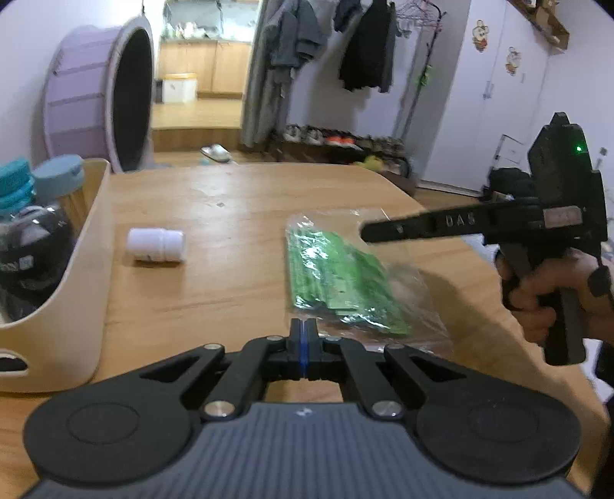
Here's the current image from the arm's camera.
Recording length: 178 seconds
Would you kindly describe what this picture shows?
A black gripper faces a wooden table with a small white cylinder, a clear bag with something green inside and a pale bin of jars, while a person's hand holds another black device on the right.

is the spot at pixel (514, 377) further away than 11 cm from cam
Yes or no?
Yes.

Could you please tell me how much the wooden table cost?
Can't tell from the photo.

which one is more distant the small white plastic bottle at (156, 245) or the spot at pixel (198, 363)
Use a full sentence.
Of the small white plastic bottle at (156, 245) and the spot at pixel (198, 363), the one farther from the camera is the small white plastic bottle at (156, 245).

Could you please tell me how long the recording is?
The recording is 178 seconds long.

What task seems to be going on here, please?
Handling items on a table with grippers.

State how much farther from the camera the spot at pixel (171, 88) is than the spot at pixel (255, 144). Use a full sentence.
Relative to the spot at pixel (255, 144), the spot at pixel (171, 88) is further back by 51.5 cm.

